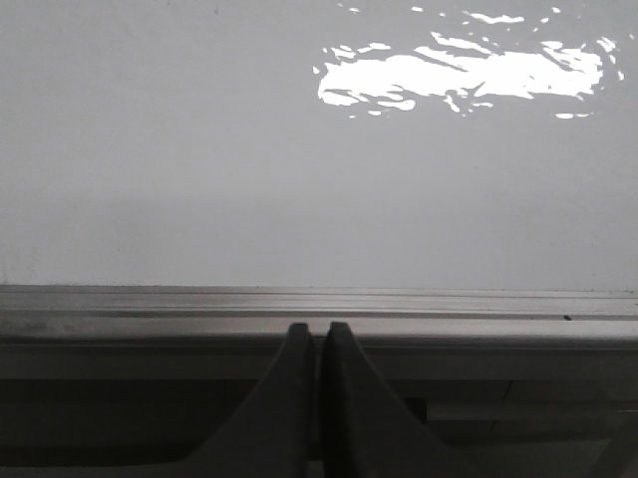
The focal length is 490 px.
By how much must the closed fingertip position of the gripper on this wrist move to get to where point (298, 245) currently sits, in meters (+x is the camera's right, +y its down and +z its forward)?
(-0.008, -0.023, 0.075)

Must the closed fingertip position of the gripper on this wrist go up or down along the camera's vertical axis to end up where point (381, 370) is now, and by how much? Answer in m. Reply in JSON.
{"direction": "down", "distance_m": 0.021}

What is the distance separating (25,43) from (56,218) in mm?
72

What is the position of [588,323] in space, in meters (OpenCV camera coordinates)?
(0.098, 0.038, 0.181)

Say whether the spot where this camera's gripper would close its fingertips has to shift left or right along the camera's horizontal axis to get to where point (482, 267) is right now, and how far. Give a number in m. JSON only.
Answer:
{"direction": "right", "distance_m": 0.065}

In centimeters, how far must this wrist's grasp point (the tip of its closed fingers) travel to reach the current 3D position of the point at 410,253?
8.8

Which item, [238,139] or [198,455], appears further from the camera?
[238,139]

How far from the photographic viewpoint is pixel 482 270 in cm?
19.3

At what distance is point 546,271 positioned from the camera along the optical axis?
19.4 cm

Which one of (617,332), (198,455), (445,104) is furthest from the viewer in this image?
(445,104)

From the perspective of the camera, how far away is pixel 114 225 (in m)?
0.188

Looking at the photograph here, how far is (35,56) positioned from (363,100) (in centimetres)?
13.2

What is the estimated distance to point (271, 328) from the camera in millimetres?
165

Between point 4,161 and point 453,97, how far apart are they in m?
0.179

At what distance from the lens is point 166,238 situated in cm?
18.9

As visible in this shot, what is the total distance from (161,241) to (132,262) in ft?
0.043

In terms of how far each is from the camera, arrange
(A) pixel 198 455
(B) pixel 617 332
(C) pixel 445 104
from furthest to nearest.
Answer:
1. (C) pixel 445 104
2. (B) pixel 617 332
3. (A) pixel 198 455

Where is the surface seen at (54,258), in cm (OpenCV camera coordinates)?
(-9.9, 1.5, 18.5)

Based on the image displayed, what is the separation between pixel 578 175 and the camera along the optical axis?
20.1 centimetres

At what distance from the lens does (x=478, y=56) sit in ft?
0.685

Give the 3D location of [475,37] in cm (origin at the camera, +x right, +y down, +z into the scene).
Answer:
(6.6, -7.7, 21.0)

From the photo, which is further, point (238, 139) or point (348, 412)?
point (238, 139)

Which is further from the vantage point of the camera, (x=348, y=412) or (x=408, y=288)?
(x=408, y=288)

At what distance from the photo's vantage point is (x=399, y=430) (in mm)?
72

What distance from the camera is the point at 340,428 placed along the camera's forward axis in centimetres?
7.8

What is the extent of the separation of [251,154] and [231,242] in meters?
0.036

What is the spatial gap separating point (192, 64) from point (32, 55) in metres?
0.062
